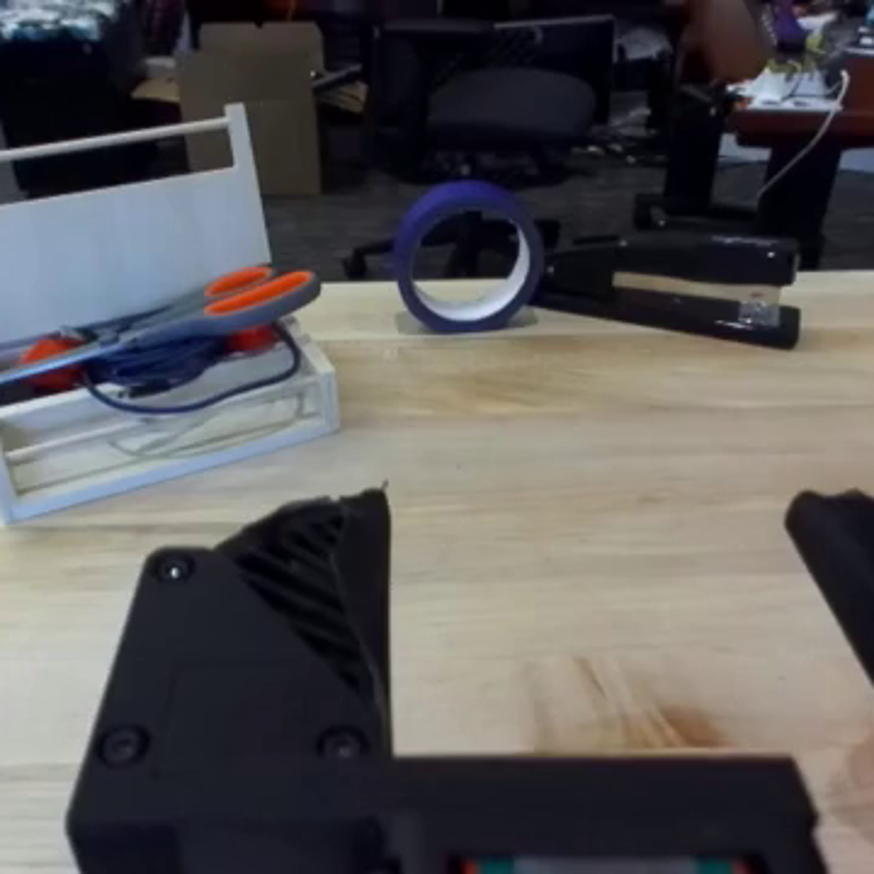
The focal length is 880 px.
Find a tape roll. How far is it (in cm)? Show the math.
Location: (455, 316)
Edges: (394, 256), (542, 256)
Span in the image = 542 - 394 = 148 px
Physical span ≈ 9.6 cm
Distance = focal length · physical span / span in the image = 880 · 9.6 / 148 = 57.1 cm
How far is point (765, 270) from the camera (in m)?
0.557
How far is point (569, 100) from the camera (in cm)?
218.8
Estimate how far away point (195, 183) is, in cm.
51.8
